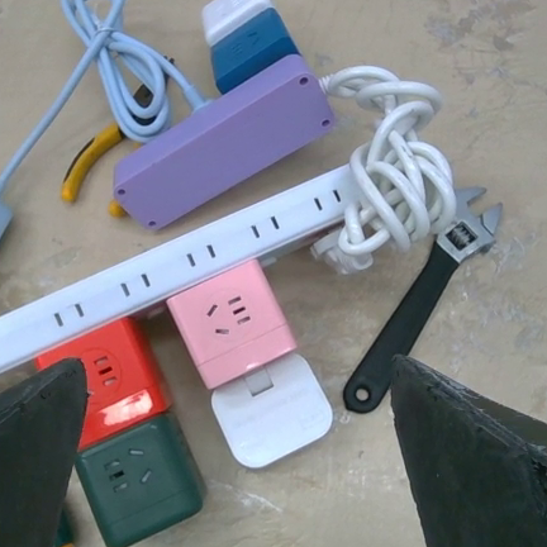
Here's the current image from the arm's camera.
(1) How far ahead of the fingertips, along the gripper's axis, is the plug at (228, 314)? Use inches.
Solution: 4.8 in
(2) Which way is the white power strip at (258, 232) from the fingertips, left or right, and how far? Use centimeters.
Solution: Right 1.1 cm
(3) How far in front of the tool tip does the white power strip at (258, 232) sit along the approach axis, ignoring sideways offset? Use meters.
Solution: 0.162 m
